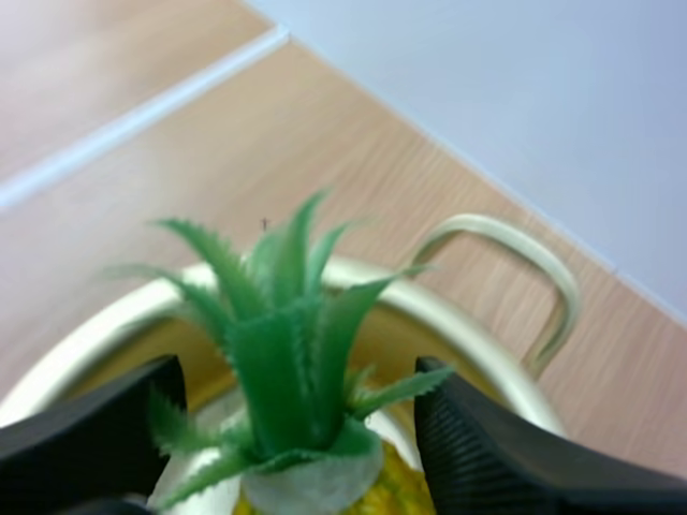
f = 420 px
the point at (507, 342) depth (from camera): 20.4 cm.
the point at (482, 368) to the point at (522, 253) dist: 12.6 cm.
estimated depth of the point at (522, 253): 22.9 cm.
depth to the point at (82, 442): 7.4 cm.
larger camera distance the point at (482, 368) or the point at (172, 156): The point at (172, 156).
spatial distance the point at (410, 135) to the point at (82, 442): 23.4 cm.
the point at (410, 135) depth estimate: 26.0 cm.
